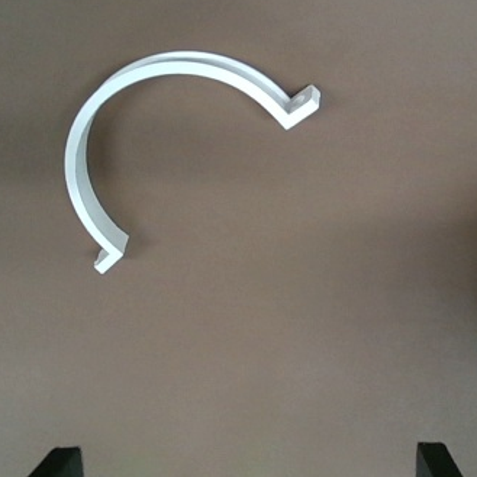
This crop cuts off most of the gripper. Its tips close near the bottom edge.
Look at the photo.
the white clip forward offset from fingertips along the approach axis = 7.0 in
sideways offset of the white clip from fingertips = 1.2 in to the left
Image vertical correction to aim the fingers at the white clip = Up
